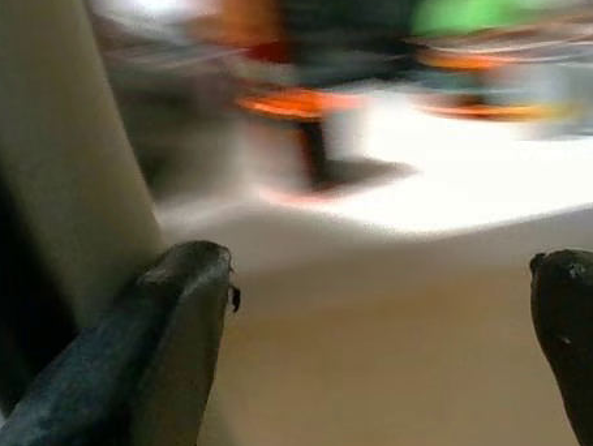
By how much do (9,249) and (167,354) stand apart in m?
0.03

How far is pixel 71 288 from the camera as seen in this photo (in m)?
0.08

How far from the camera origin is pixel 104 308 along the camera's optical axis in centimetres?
8.2

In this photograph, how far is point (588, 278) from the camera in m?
0.08

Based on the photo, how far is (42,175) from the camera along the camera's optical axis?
7.7 centimetres

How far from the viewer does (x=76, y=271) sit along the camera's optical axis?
8.0 centimetres

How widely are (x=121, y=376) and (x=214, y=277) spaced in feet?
0.10

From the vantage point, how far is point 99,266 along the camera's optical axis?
0.08 meters

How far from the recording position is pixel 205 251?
0.09 m

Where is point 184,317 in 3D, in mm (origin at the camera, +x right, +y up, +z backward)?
(-16, -13, -76)

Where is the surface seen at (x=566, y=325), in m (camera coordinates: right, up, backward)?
(0.045, -0.017, -0.084)

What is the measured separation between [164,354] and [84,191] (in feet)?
0.09

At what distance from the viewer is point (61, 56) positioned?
8.1 centimetres

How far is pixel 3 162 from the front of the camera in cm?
7.4

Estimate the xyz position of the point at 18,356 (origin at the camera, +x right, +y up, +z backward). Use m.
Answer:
(-0.039, -0.019, -0.079)
